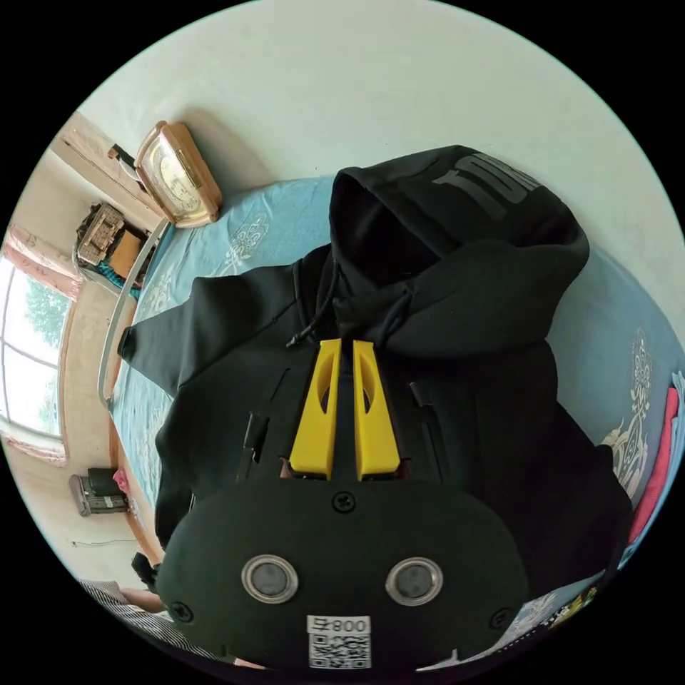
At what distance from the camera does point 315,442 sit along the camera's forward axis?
0.065 m

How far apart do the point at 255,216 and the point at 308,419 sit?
1.493ft

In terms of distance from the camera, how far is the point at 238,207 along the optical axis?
39.6cm

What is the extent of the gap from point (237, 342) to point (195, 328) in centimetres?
8.8

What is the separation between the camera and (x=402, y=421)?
73mm

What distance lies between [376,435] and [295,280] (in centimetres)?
20.3

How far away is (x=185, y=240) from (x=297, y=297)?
60.6 centimetres

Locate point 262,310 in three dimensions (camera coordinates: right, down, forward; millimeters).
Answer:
(-101, -48, 235)

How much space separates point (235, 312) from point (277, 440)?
0.226 metres

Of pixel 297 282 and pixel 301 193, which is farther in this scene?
pixel 301 193

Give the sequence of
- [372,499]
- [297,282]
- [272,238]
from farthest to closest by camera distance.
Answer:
[272,238]
[297,282]
[372,499]

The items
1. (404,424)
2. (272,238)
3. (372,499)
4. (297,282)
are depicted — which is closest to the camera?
(372,499)

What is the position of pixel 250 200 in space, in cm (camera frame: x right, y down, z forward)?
(-23.3, -36.6, 38.5)

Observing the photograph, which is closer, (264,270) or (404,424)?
(404,424)

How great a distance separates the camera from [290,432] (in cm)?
6.8

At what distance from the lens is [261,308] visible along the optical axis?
0.236 metres

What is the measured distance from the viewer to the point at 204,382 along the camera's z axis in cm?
22.6

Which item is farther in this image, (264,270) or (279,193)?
(279,193)

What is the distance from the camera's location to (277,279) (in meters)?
0.236

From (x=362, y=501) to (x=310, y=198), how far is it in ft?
1.376

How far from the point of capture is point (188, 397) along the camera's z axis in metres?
0.224

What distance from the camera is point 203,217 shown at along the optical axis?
43.4 cm

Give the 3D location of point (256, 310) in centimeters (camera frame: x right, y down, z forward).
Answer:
(-11.1, -4.8, 23.7)
